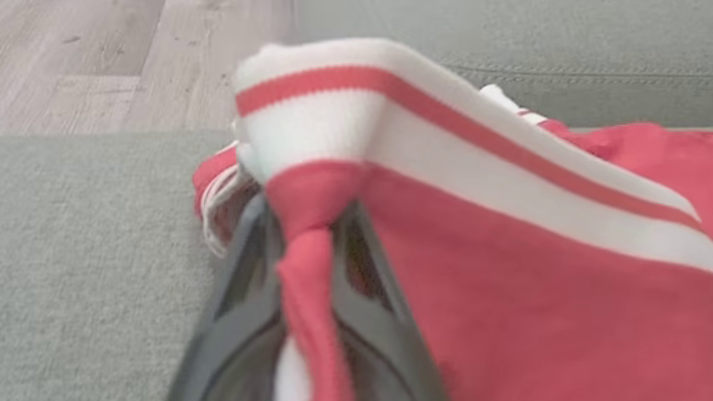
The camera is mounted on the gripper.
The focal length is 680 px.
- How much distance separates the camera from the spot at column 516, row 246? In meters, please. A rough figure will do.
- 0.11 meters
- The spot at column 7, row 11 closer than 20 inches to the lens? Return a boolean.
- false
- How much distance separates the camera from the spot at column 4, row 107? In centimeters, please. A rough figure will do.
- 100 centimeters
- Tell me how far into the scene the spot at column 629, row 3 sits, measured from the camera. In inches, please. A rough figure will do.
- 21 inches
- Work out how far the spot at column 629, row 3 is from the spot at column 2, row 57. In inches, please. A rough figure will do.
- 41 inches
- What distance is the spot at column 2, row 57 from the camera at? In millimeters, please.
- 1132 millimeters
